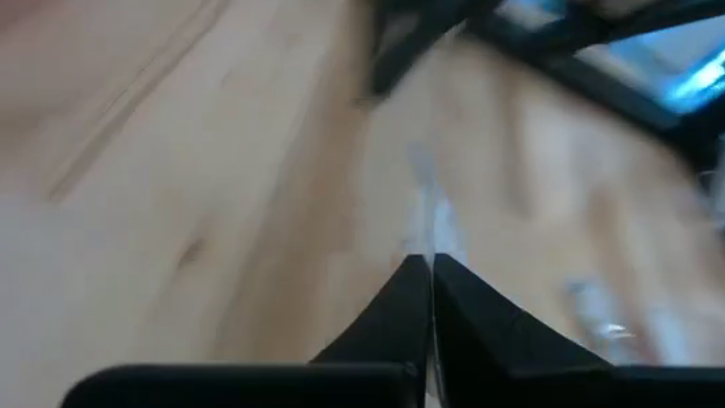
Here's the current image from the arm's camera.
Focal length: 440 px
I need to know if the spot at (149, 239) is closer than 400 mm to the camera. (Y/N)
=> Y.
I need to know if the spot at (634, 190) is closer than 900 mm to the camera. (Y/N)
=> Y.
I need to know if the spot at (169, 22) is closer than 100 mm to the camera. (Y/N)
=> N.
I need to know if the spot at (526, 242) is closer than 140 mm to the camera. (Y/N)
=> N.
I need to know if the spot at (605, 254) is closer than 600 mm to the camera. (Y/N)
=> Y.
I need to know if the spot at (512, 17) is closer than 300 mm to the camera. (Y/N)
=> N.
